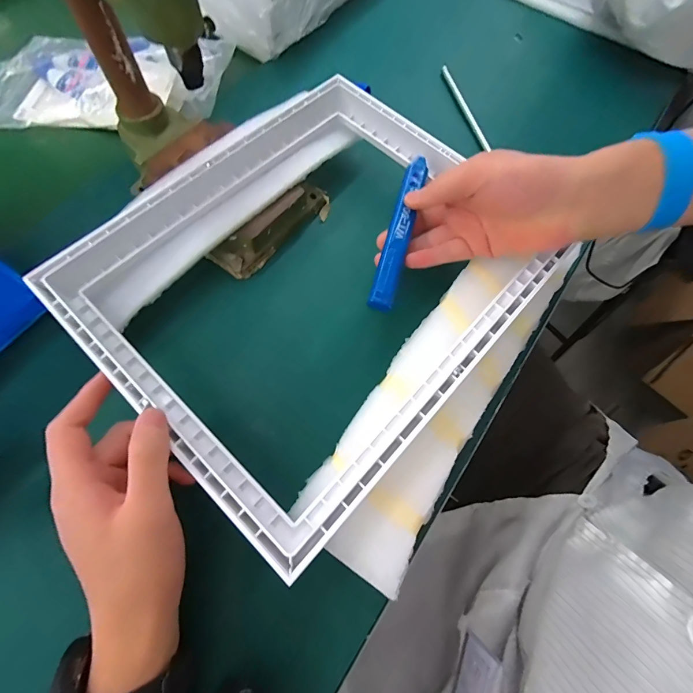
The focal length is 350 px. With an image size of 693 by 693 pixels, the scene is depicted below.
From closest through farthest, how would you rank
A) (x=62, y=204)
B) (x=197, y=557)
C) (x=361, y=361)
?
(x=197, y=557) < (x=361, y=361) < (x=62, y=204)

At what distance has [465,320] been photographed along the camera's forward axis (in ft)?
0.93

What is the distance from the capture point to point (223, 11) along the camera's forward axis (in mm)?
426

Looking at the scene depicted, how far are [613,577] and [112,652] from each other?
0.31 m

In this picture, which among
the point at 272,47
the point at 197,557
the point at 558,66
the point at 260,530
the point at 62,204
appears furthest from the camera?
the point at 558,66

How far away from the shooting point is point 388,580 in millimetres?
215

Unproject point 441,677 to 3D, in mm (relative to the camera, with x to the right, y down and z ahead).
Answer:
(97, 337, 360)

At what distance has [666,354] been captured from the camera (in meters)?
1.00

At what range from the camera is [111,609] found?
0.19 metres

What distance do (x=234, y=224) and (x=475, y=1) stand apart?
1.768ft

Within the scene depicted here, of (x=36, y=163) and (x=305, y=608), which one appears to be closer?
(x=305, y=608)

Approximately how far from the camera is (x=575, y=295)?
0.83m

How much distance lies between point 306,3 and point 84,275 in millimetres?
408

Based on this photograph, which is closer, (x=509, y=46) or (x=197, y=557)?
(x=197, y=557)

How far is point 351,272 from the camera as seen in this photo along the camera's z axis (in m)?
0.35

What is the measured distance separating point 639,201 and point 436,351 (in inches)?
6.44

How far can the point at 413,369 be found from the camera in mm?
270

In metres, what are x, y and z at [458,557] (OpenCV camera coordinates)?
(0.127, 0.239, 0.401)

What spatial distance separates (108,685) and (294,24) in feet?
1.95

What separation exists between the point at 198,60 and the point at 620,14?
0.52 m

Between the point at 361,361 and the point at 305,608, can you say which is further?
the point at 361,361

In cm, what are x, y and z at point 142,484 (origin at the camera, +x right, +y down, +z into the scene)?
(-10.8, 7.4, 18.8)

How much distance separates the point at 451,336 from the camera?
276 millimetres
